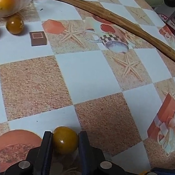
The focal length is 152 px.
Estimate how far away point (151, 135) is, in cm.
16.1
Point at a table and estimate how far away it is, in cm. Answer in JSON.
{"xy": [27, 81], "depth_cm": 15.1}
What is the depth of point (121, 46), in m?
0.211
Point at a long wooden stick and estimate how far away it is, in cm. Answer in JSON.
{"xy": [116, 18], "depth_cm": 22.8}
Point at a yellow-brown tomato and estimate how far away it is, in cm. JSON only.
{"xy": [14, 24], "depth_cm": 15.8}
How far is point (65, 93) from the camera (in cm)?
15.6
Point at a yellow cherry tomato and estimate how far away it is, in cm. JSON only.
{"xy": [64, 140], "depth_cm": 11.5}
